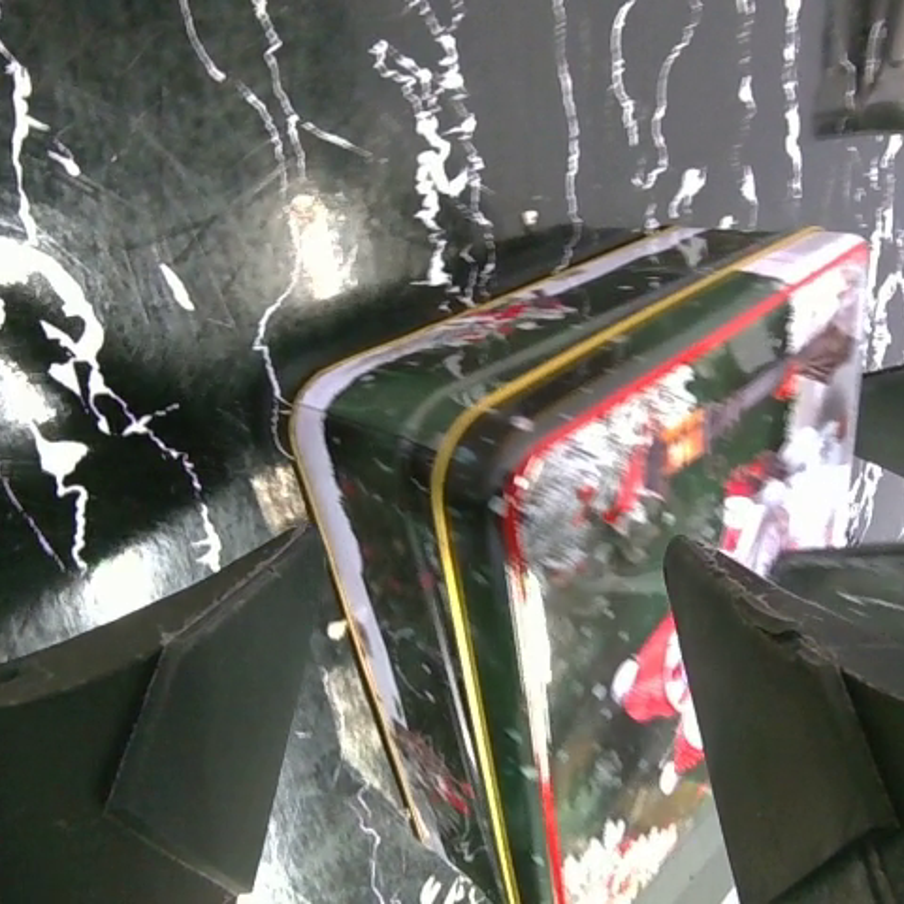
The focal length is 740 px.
* **tool tip to the box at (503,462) (mm):** 30
